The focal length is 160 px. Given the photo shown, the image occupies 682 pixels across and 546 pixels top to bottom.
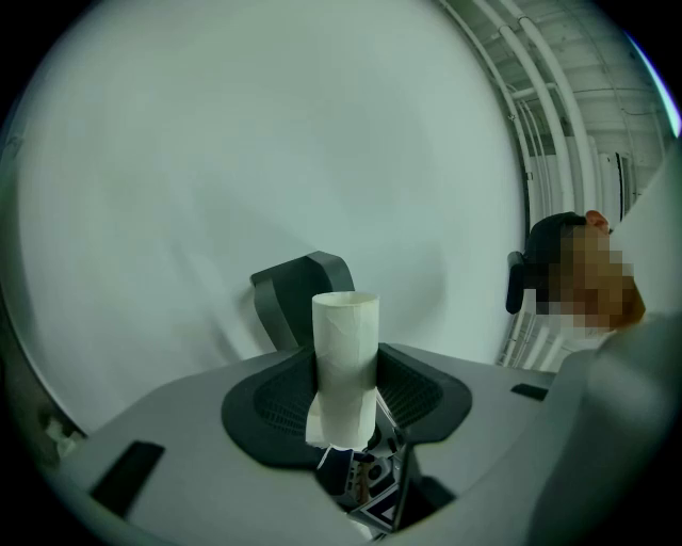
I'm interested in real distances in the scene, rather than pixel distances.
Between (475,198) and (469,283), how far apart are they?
0.249 m

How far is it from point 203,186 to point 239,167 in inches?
1.91

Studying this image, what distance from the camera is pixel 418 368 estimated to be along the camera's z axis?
5.8cm

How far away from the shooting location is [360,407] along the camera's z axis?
81 mm

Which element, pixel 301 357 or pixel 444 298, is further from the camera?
pixel 444 298

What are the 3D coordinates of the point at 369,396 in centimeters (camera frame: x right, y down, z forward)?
(1.7, 7.7, 8.4)

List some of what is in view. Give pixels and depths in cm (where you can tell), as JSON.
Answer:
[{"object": "tube", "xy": [344, 351], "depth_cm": 7.8}, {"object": "holder", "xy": [294, 299]}]

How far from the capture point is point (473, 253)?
39.3 cm

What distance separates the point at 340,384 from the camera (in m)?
0.079

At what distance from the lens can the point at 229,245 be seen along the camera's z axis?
0.170m

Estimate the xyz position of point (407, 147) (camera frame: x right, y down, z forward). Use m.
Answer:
(0.122, -0.226, 0.239)

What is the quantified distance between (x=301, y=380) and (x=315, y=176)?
21.8 centimetres

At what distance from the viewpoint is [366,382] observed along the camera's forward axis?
8.2cm

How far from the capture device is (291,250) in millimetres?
200

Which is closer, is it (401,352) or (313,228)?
(401,352)

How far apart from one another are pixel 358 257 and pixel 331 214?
0.075 metres

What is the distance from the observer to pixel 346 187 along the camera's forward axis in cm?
21.3

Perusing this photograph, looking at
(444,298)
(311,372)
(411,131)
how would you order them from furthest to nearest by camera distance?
(444,298), (411,131), (311,372)
